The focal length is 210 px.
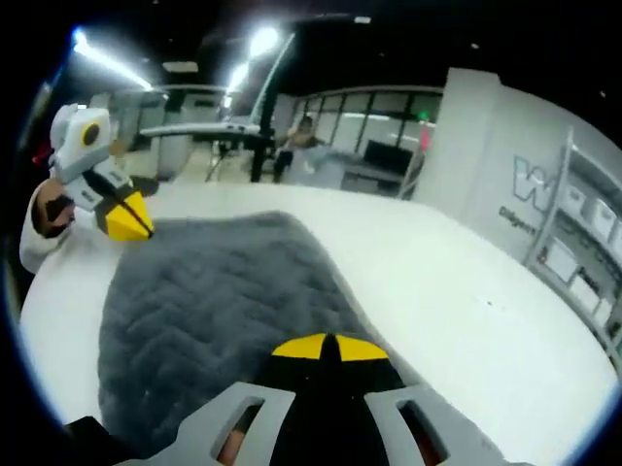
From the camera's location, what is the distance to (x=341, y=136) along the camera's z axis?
408.7cm

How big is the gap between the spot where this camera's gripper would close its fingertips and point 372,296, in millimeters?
81

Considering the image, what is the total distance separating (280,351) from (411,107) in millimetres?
3904

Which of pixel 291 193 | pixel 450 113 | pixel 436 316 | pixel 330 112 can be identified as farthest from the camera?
pixel 330 112

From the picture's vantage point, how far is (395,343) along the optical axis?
0.15 metres

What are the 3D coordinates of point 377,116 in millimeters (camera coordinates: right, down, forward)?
(1024, -2415, 3337)

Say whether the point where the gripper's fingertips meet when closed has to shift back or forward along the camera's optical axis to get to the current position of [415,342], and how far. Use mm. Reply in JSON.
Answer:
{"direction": "forward", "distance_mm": 25}

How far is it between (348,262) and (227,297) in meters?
0.16

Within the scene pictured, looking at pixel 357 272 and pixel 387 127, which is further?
pixel 387 127

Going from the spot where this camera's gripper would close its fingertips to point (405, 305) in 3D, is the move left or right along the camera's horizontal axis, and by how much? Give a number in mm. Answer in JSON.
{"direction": "right", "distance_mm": 74}

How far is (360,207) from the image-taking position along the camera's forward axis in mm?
497

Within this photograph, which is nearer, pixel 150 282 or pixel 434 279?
pixel 150 282

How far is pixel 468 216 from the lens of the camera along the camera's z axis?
196.0 cm

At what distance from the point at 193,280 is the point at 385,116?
409.0 cm

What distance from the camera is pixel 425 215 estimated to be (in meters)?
0.68

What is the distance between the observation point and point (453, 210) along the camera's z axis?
2.10 meters

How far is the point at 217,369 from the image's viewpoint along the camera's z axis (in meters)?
0.08

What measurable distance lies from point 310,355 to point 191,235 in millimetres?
155

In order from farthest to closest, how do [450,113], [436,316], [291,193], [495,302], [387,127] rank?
[387,127]
[450,113]
[291,193]
[495,302]
[436,316]

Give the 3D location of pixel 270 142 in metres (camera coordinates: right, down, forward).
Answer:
(-0.156, -0.291, 0.539)

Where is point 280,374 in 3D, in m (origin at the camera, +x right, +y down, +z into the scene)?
(-0.018, 0.054, 0.069)

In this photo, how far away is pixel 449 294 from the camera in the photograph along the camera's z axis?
0.771 feet

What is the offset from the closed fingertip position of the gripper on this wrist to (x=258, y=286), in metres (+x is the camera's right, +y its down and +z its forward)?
(-0.058, -0.023, 0.011)

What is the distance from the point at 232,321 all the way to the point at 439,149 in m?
2.68

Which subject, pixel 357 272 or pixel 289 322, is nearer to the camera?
pixel 289 322

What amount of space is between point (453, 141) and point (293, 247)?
2.61 meters

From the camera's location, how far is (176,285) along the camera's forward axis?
115 mm
